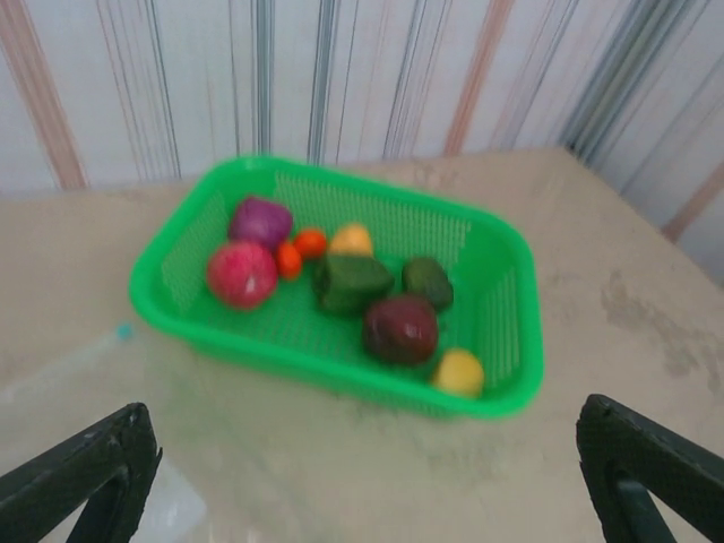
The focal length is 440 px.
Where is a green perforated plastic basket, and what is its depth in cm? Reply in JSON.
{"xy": [285, 338], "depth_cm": 46.9}
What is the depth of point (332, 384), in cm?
41.8
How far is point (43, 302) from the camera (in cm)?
46.2
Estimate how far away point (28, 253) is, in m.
0.50
